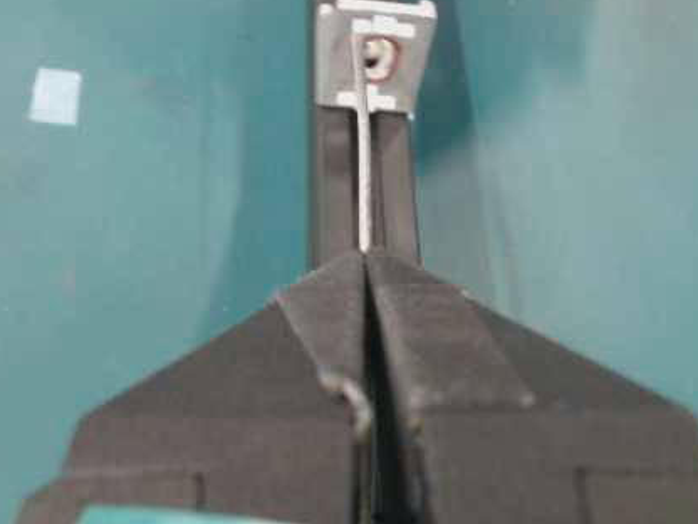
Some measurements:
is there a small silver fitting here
Yep
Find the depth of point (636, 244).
About 10.6 inches
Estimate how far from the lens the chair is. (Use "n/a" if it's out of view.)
n/a
